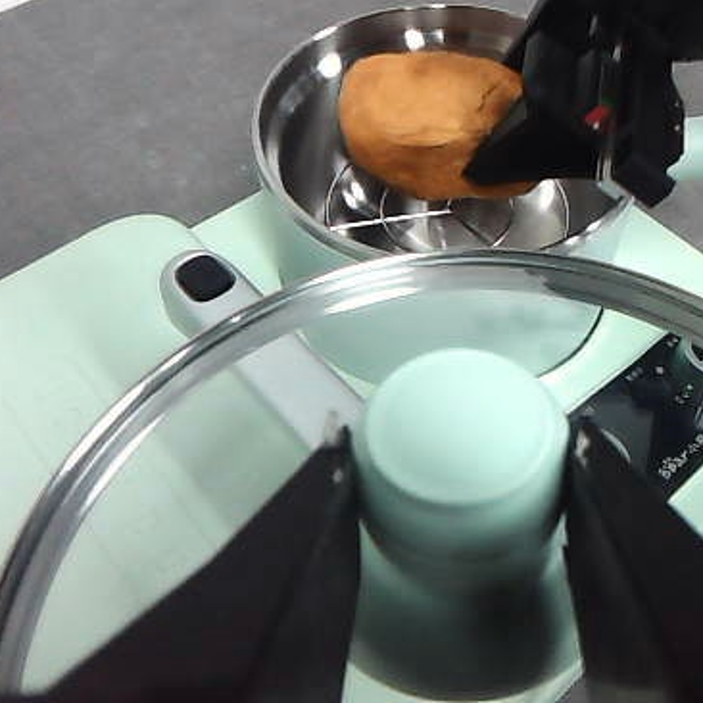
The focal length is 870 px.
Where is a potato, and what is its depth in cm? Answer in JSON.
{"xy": [417, 123], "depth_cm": 34.0}
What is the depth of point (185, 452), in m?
0.308
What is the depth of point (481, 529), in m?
0.107
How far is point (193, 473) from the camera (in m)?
0.303
